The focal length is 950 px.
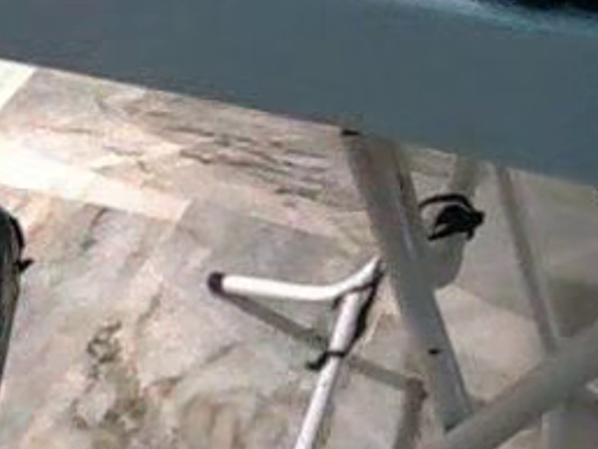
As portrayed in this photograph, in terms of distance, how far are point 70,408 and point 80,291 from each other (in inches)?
7.29

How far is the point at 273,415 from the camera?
1042 millimetres

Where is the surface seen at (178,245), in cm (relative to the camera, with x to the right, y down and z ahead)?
(-16.3, 2.8, 125.4)

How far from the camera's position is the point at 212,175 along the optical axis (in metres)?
1.385

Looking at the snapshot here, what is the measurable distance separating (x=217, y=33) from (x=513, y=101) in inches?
3.05

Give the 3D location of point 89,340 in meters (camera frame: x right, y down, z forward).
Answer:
(-0.248, 0.138, 1.103)

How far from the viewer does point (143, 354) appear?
3.590 feet

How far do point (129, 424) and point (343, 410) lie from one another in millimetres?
237

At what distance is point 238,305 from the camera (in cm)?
117.2

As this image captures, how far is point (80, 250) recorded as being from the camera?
1.227 m

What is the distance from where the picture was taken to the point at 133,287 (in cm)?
118.1

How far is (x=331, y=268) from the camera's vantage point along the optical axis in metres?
1.245

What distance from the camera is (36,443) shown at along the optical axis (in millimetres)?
983

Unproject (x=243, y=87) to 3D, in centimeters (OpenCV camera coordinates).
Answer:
(-1.5, -3.7, 25.3)

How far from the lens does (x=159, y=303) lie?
116.3cm

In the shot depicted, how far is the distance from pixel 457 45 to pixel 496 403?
37.6cm

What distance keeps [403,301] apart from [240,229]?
0.728 meters

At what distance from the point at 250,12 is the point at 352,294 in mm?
867
